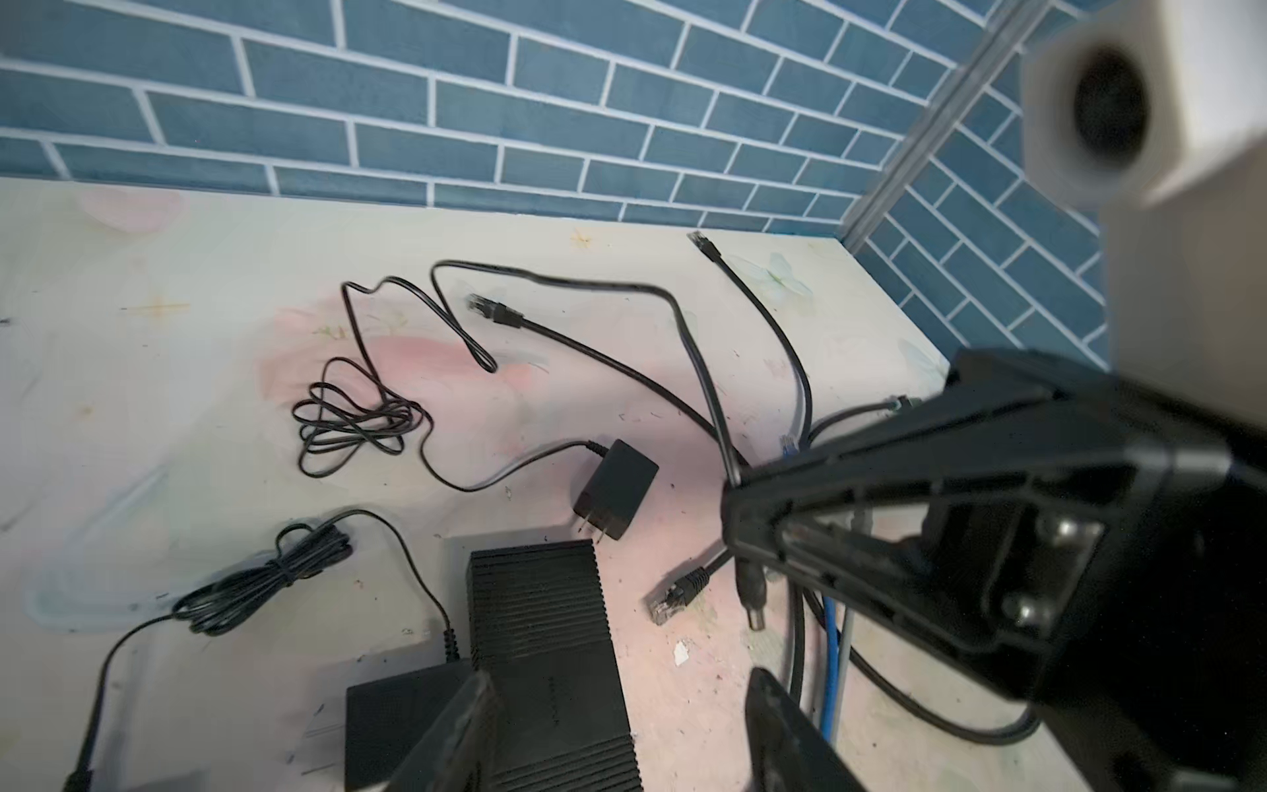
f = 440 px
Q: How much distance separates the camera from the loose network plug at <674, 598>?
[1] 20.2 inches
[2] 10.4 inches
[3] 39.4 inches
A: 2
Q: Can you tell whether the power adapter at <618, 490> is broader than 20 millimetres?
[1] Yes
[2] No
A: 1
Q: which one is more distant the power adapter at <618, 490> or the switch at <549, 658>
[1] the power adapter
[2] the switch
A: 1
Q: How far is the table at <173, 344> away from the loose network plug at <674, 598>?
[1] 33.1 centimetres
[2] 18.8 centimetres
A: 1
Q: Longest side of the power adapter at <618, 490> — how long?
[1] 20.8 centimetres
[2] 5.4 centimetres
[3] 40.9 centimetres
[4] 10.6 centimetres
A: 2
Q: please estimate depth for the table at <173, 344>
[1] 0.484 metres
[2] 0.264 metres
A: 2
